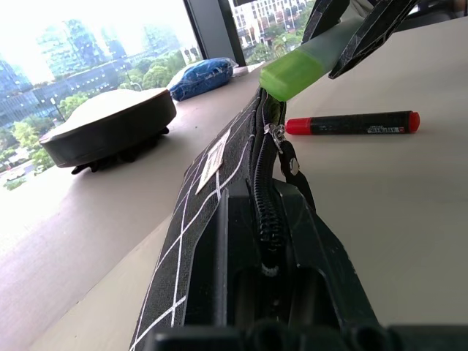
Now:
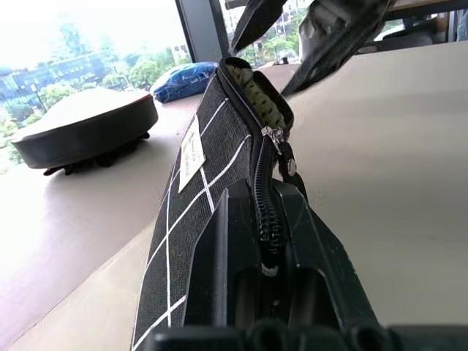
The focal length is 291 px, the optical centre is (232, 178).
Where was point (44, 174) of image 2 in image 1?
[72, 173]
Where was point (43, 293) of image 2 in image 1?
[82, 275]
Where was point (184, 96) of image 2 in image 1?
[199, 92]
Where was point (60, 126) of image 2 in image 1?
[85, 124]
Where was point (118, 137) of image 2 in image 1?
[139, 131]
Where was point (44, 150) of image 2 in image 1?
[72, 148]
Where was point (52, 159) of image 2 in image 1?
[79, 156]
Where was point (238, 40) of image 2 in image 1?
moved
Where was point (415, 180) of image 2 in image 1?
[443, 146]
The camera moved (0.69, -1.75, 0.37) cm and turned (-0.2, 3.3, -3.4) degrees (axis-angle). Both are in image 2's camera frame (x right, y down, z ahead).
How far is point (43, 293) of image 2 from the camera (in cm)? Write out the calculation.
Same point in image 1: (82, 275)
Lens distortion: small
Corrected for the turn = (82, 275) rotated by (0.2, -3.3, 3.4) degrees = (55, 267)
Parallax in y = 267 - 293 = -26 px
Pixels from centre = 267 - 178 = 89 px
Depth = (focal length * move down - pixels from centre * move ahead) / parallax = (291 * (-1.75) - 89 * 0.37) / (-26) = (-509.25 - 32.93) / (-26) = -542.18 / (-26) = 20.9 cm
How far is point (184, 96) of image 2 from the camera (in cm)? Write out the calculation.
Same point in image 1: (199, 92)
Lens distortion: small
Corrected for the turn = (199, 92) rotated by (0.2, -3.3, 3.4) degrees = (187, 88)
Parallax in y = 88 - 96 = -8 px, too small to triangulate
Depth by eye: about 63.9 cm
